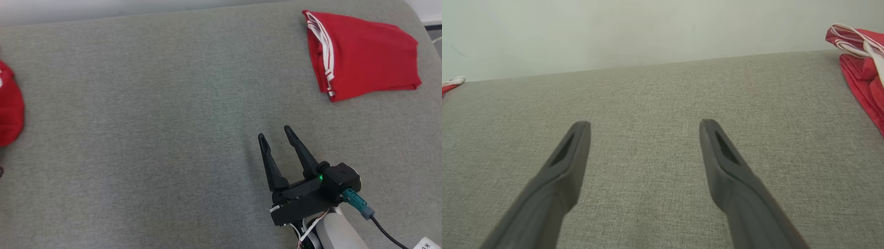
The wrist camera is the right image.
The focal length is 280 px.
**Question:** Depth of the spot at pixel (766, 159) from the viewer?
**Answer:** Maybe 19.7 cm.

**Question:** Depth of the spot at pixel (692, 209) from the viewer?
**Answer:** Maybe 17.7 cm.

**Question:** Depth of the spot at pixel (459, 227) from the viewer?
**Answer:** Maybe 19.5 cm.

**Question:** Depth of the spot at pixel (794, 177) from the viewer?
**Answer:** Maybe 18.3 cm.

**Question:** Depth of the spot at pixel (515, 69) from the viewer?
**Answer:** Maybe 60.4 cm.

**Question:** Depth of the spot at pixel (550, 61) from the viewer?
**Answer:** Maybe 57.4 cm.

